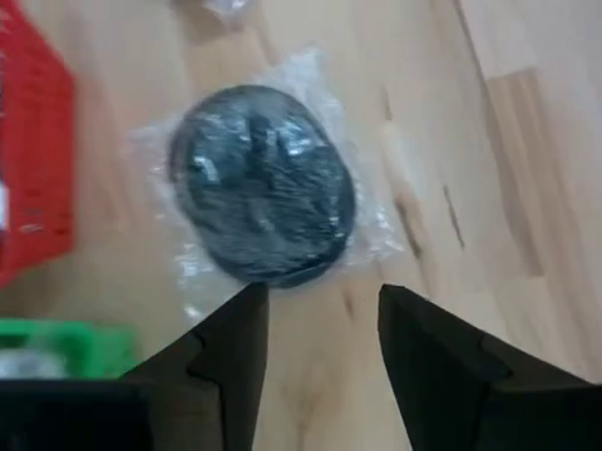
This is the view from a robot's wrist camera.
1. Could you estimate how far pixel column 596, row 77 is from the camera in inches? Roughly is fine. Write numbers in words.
Seven inches
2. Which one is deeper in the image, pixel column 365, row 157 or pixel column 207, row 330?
Pixel column 365, row 157
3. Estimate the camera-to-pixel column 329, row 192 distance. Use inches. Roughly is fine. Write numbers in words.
Seven inches
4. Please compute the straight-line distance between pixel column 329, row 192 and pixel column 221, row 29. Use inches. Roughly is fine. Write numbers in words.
Four inches
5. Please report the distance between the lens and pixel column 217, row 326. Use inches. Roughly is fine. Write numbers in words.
Three inches
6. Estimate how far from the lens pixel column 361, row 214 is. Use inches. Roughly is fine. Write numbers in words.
Seven inches
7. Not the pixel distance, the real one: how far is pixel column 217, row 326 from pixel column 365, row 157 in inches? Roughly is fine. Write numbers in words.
Five inches
